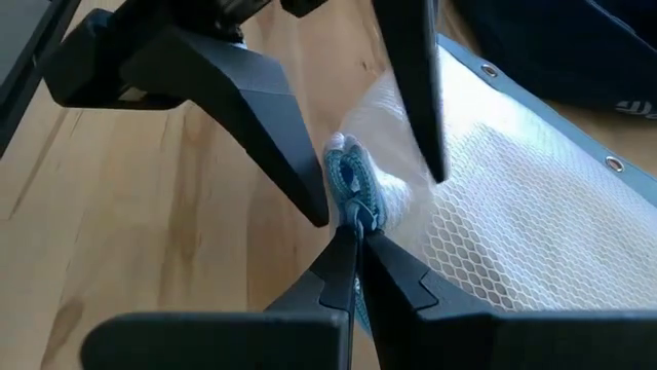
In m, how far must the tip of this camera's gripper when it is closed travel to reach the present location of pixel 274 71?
0.069

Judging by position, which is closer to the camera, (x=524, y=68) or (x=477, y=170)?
(x=477, y=170)

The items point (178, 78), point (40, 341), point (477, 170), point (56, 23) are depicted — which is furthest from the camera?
point (56, 23)

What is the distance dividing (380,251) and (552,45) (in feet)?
1.082

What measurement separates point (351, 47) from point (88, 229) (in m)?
0.250

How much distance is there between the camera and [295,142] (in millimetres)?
109

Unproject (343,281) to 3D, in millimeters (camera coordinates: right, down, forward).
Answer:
(3, 20, 69)

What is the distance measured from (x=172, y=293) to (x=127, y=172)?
83mm

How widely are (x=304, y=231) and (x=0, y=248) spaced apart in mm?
154

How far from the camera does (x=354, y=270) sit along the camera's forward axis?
75mm

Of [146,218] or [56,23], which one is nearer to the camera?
[146,218]

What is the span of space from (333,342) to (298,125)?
3.50 inches

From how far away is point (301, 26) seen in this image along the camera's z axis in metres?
0.313

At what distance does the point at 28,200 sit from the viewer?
18.1cm

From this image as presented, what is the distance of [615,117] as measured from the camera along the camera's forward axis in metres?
0.320

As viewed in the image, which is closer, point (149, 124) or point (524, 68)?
point (149, 124)

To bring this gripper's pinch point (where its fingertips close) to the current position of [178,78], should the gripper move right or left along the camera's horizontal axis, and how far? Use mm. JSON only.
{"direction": "left", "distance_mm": 56}

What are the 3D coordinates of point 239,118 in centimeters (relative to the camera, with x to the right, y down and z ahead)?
(-2.7, -2.0, 10.0)

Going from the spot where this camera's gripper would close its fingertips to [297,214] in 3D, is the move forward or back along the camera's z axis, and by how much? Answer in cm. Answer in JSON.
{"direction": "forward", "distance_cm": 9.6}

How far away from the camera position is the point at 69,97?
11.5 centimetres

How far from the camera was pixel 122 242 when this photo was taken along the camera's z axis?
178mm

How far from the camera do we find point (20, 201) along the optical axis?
0.180m

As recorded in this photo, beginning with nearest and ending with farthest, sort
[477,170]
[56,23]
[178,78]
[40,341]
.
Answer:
1. [178,78]
2. [40,341]
3. [477,170]
4. [56,23]

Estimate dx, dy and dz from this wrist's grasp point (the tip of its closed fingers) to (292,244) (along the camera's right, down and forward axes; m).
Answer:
(-0.032, 0.015, 0.085)

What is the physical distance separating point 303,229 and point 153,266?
83 mm

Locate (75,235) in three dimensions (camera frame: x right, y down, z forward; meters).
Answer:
(-0.135, 0.026, 0.175)

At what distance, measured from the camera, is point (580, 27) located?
0.291m
